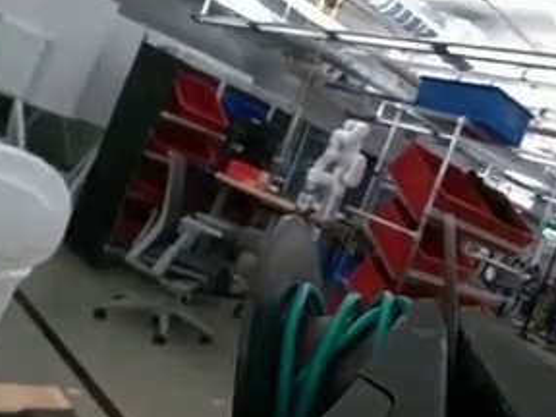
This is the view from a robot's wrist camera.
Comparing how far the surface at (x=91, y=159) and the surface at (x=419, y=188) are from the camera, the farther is the surface at (x=91, y=159).
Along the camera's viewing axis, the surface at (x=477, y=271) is 3.57 m out.
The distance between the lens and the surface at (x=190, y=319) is 3.88 m.
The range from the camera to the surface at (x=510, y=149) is 3.22 m.
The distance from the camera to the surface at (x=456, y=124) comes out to 3.19 m.
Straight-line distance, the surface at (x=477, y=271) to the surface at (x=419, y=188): 0.78 m.
